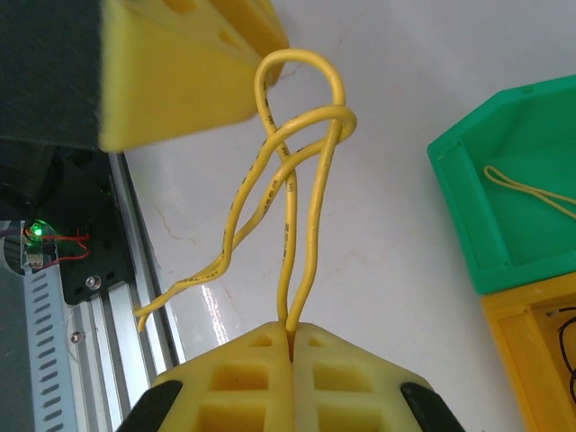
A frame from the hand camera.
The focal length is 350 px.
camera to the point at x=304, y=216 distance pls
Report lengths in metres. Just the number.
0.313
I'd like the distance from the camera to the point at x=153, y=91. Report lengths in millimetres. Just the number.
71
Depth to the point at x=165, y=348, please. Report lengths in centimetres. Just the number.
30.3
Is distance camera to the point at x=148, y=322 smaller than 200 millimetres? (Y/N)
N
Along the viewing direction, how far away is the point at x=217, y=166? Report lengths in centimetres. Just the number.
35.5
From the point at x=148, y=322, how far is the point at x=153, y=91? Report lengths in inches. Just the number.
11.3
